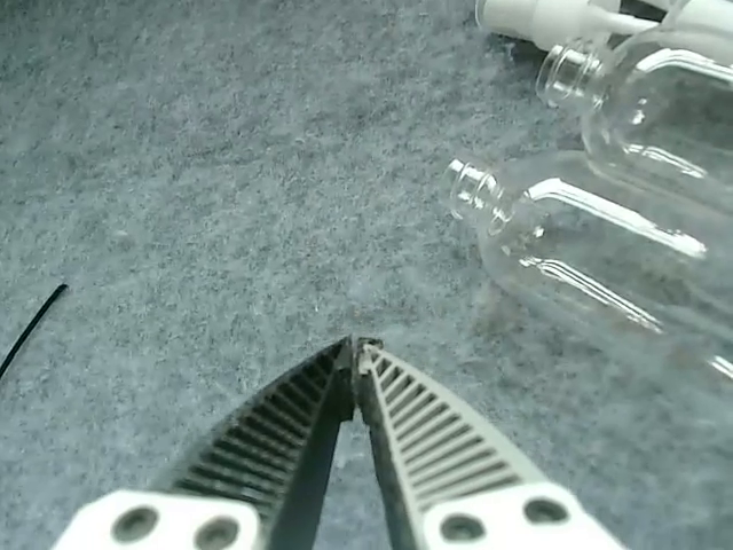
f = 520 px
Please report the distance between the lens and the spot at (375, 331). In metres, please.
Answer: Close to 0.167 metres.
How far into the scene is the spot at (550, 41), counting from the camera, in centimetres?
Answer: It's 17.2 centimetres away.
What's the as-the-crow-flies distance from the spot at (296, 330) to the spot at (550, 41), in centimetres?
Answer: Around 12.9 centimetres, point to point.
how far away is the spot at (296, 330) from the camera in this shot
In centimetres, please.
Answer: About 17.8 centimetres from the camera.
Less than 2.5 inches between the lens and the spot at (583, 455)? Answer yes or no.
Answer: No.
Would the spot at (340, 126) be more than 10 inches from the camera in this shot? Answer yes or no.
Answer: No.
